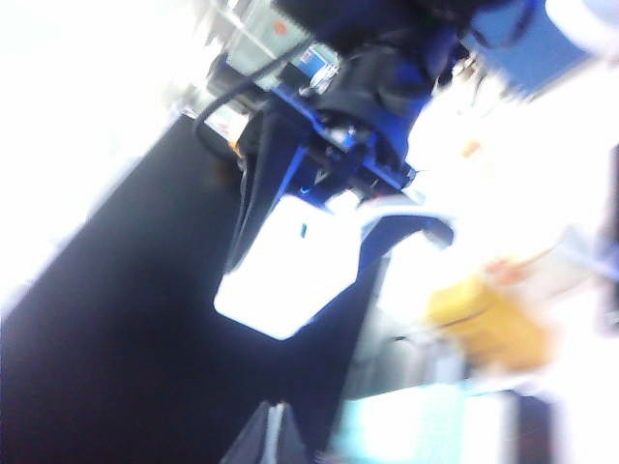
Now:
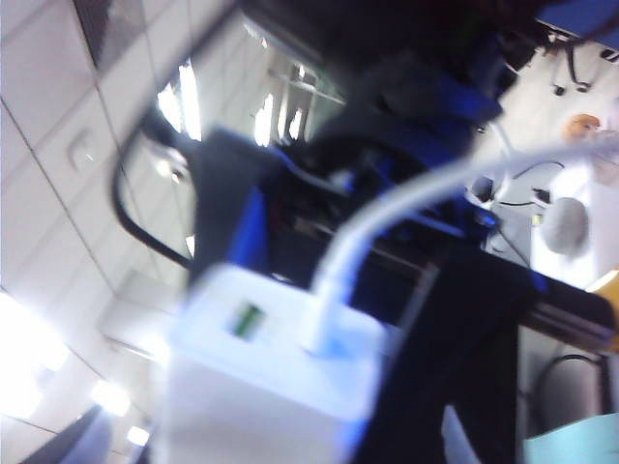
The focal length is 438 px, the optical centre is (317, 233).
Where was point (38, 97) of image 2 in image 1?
out of view
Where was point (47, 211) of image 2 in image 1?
out of view
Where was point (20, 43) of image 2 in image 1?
out of view
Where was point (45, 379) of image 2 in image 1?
out of view
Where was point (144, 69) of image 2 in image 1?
out of view
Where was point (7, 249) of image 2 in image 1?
out of view
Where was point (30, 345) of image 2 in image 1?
out of view
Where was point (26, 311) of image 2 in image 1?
out of view
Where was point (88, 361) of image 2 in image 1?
out of view
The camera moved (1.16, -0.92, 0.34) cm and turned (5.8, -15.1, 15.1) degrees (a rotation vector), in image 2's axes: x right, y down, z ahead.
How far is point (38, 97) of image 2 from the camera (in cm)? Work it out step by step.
Match in image 1: out of view, so can't triangulate
Estimated depth ≈ 189.1 cm
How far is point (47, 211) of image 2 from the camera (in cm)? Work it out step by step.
Match in image 1: out of view, so can't triangulate
Estimated depth ≈ 221.0 cm
